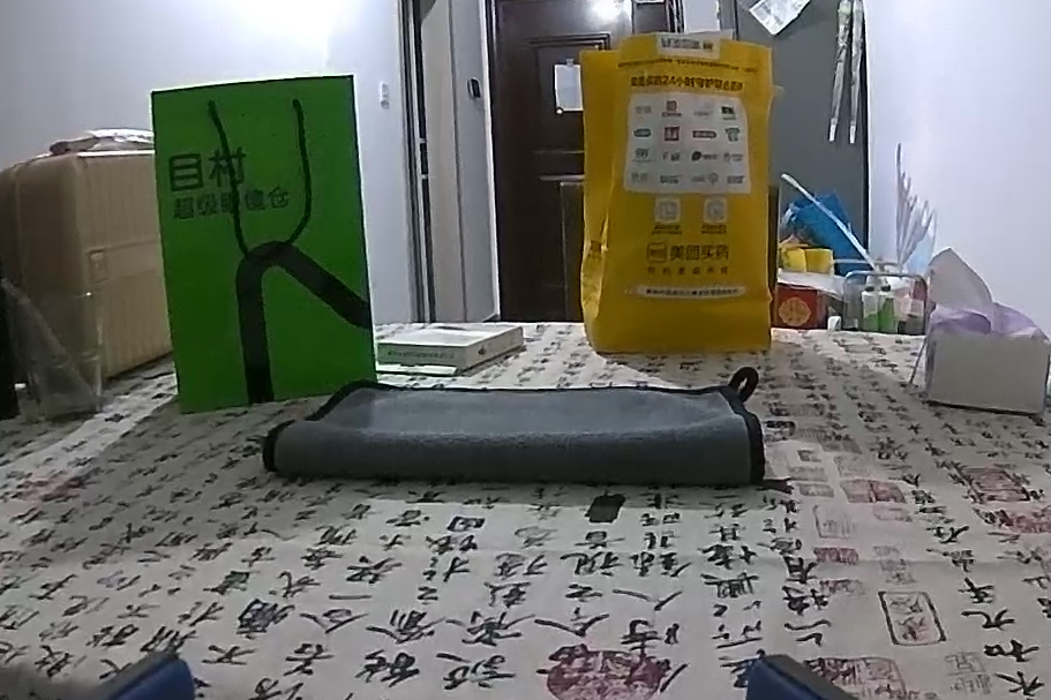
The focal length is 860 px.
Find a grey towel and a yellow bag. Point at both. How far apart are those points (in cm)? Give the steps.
Grey towel: pixel (621, 436), depth ~ 47.3 cm
Yellow bag: pixel (673, 264), depth ~ 77.8 cm
Offset across the image ~ 19.8 cm
Depth offset = 77.8 - 47.3 = 30.5 cm
Total distance = sqrt(offset across the image**2 + depth offset**2) = sqrt(19.8**2 + 30.5**2) = 36.4 cm
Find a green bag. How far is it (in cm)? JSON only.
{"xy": [255, 160], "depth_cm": 64.8}
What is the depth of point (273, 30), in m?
2.920
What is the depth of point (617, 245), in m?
0.781
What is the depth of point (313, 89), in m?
0.649
